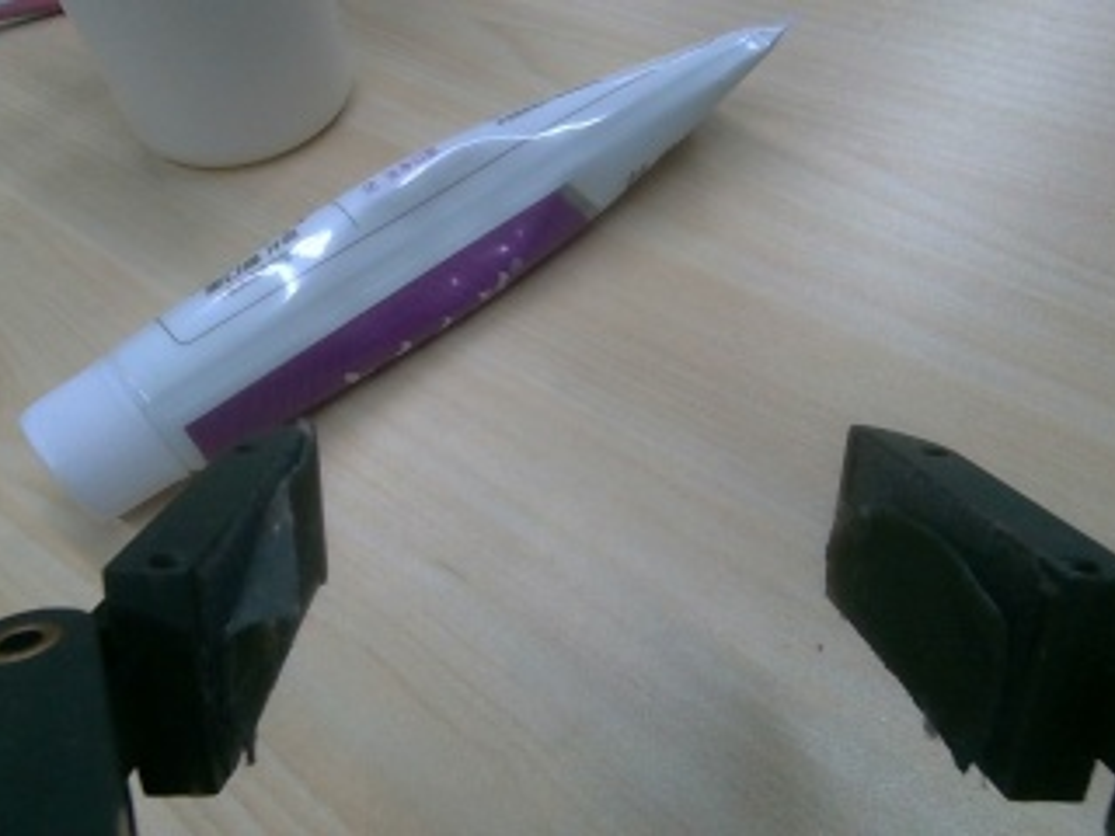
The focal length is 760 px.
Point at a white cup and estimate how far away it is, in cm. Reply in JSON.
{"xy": [224, 71], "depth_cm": 19.8}
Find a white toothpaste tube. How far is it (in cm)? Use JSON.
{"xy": [409, 252], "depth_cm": 16.3}
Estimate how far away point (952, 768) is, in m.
0.12
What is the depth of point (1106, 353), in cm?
16.0
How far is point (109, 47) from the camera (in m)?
0.20
